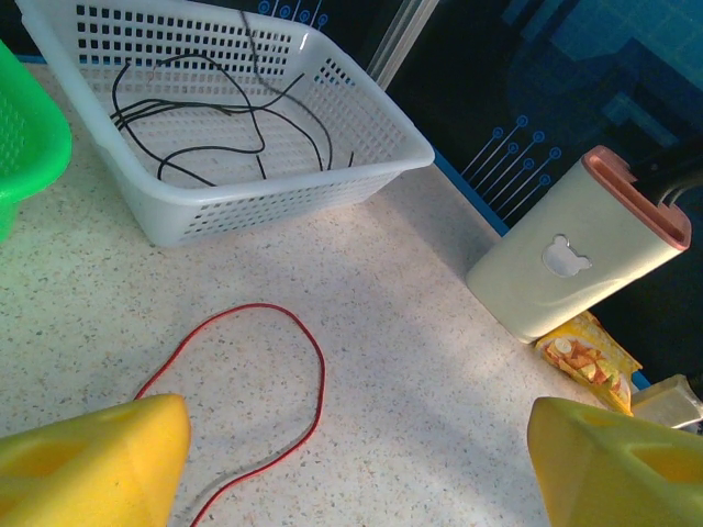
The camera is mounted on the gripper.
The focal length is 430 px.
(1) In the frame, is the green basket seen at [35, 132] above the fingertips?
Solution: yep
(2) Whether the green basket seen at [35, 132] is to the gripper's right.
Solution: nope
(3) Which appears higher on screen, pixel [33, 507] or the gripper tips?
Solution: the gripper tips
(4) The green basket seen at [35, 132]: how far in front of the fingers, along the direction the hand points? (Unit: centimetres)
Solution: 21.3 cm
